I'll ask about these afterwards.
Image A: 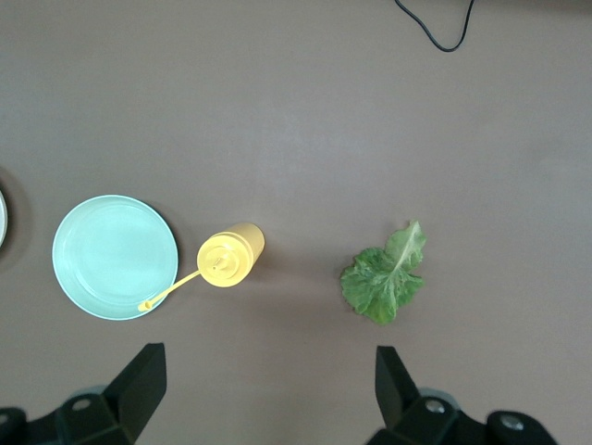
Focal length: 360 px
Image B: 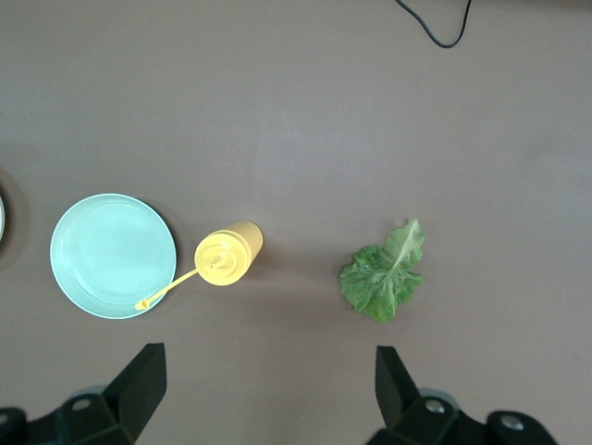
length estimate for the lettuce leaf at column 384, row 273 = 17 centimeters.
